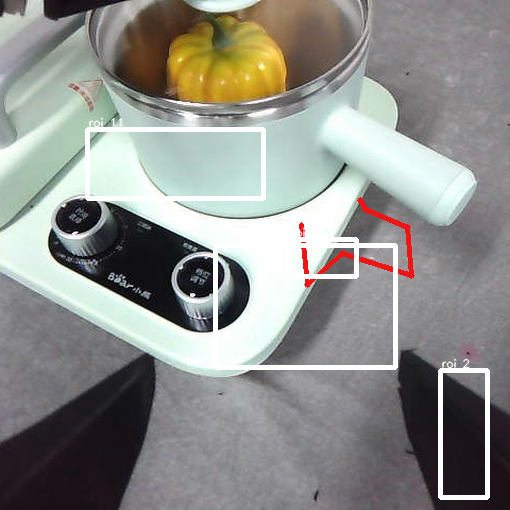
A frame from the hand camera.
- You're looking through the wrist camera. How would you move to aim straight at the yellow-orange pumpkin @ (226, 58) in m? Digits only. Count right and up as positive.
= (-0.031, 0.077)
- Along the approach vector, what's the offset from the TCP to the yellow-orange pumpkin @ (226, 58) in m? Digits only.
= 0.228
